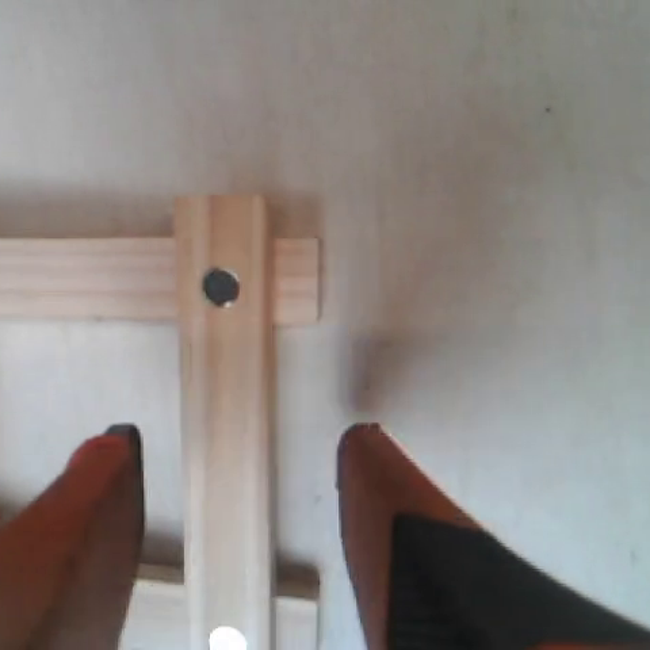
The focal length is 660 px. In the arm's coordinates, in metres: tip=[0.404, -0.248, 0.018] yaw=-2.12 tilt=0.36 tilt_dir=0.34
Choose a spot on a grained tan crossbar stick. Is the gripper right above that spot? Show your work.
Grained tan crossbar stick: pixel (229, 280)
Where the gripper would land: (254, 460)
Error right in the picture ≈ -0.006 m
Error up in the picture ≈ 0.034 m
Picture right, in the arm's axes = (cos(yaw), sin(yaw)) = (cos(-2.12), sin(-2.12)) = (-0.522, -0.853)
Picture up, in the arm's axes = (-sin(yaw), cos(yaw)) = (0.853, -0.522)
Move = error right × picture right + error up × picture up = -0.006 × (-0.522, -0.853) + 0.034 × (0.853, -0.522) = (0.032, -0.013) m
Goal = tip + move = (0.404, -0.248) + (0.032, -0.013) = (0.436, -0.261) m
Length of the move = √(0.032² + (-0.013)²) = 0.035 m
Lined up (within 0.02 m)? 0.035 ≥ 0.02, so no
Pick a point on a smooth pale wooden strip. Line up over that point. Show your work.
Smooth pale wooden strip: pixel (220, 230)
Where the gripper would land: (254, 460)
Error right in the picture ≈ -0.008 m
Error up in the picture ≈ 0.043 m
Picture right, in the arm's axes = (cos(yaw), sin(yaw)) = (cos(-2.12), sin(-2.12)) = (-0.522, -0.853)
Picture up, in the arm's axes = (-sin(yaw), cos(yaw)) = (0.853, -0.522)
Move = error right × picture right + error up × picture up = -0.008 × (-0.522, -0.853) + 0.043 × (0.853, -0.522) = (0.041, -0.016) m
Goal = tip + move = (0.404, -0.248) + (0.041, -0.016) = (0.445, -0.264) m
Length of the move = √(0.041² + (-0.016)²) = 0.044 m
Lined up already (within 0.02 m)? 0.044 ≥ 0.02, so no
